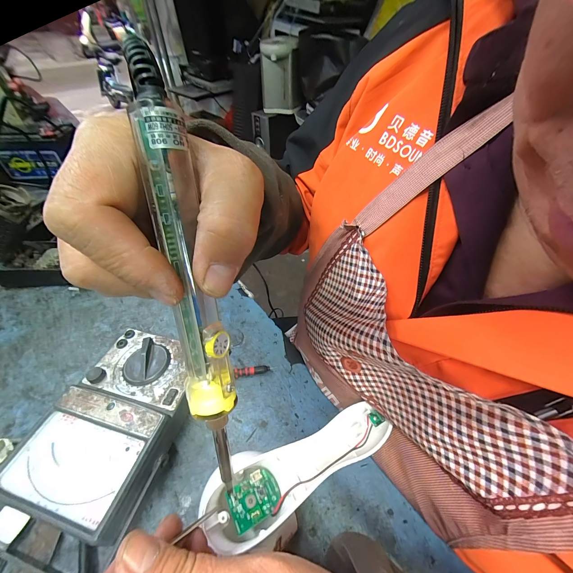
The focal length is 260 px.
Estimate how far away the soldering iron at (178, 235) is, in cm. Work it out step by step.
Opposite edges: (136, 36), (231, 489)
Physical span parallel to the image plane ≈ 21.9 cm
Apparent span = √((231 − 136)² + (489 − 36)²) = 463 px
Distance = focal length × physical span / apparent span = 260 × 21.9 / 463 = 12.3 cm
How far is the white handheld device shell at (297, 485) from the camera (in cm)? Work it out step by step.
Opposite edges: (215, 554), (365, 403)
Physical span parallel to the image plane ≈ 17.3 cm
Apparent span = √((365 − 215)² + (554 − 403)²) = 213 px
Distance = focal length × physical span / apparent span = 260 × 17.3 / 213 = 21.1 cm
